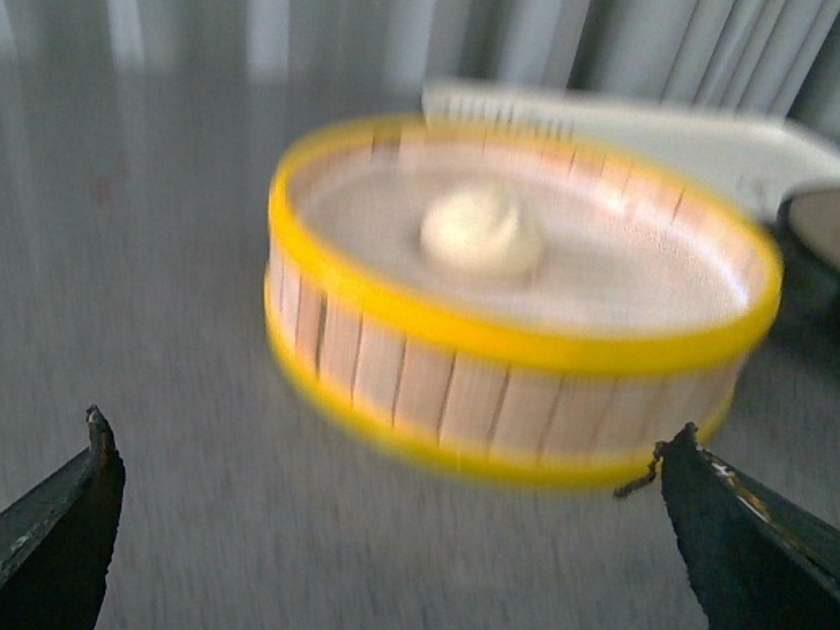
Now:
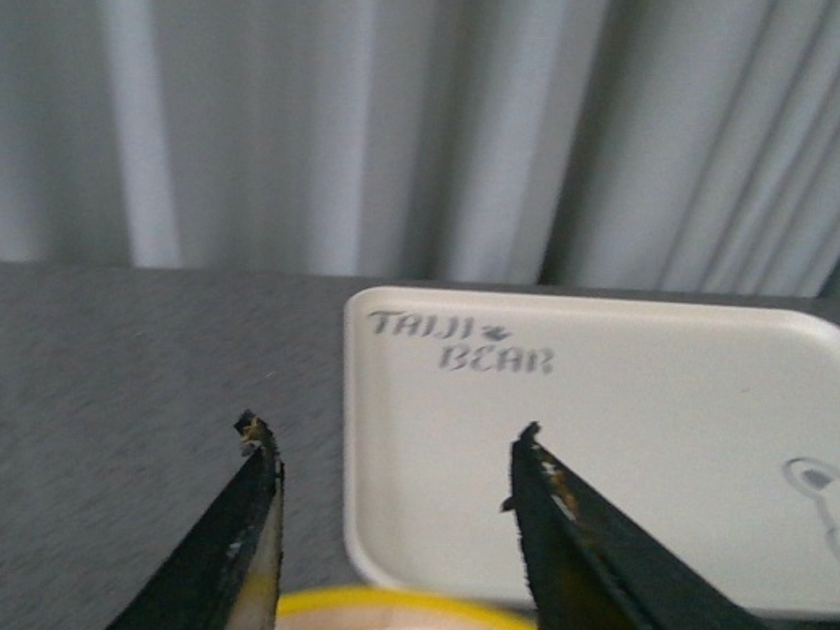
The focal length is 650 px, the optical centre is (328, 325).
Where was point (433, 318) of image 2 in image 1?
[485, 108]
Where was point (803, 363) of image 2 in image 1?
[767, 146]
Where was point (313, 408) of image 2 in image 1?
hidden
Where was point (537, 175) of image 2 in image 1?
out of view
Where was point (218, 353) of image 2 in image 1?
[328, 117]
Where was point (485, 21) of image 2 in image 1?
out of view
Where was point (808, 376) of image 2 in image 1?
[769, 152]
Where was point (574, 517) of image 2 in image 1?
on the gripper
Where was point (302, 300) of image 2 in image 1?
[383, 99]
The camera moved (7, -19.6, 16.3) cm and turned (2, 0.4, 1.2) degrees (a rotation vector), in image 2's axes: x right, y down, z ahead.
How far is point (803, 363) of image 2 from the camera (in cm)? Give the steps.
Match in image 1: (767, 146)
Lens distortion: small
With the camera's turn undone = (767, 146) rotated by (-2, -0.4, -1.2) degrees = (753, 162)
Disparity in y = 162 - 363 = -201 px
Pixels from centre = 162 - 325 = -163 px
Depth = (focal length * move down - pixels from centre * move ahead) / disparity = (650 * (-19.6) - (-163) * 16.3) / (-201) = (-12740 - (-2656.9)) / (-201) = -10083.1 / (-201) = 50.2 cm
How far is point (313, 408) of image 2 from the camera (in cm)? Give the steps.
Match in image 1: hidden, so can't triangulate
Depth ≈ 40.9 cm
